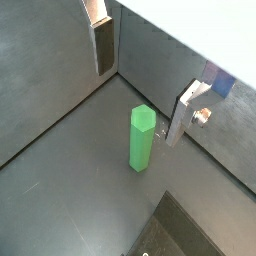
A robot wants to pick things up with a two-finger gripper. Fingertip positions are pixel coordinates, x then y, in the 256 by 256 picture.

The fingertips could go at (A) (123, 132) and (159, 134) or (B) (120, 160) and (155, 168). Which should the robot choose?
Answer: A

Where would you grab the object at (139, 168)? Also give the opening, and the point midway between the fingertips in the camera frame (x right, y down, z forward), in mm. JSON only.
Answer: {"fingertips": [[124, 130], [159, 136]], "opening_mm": 59, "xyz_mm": [28, 5, 260]}

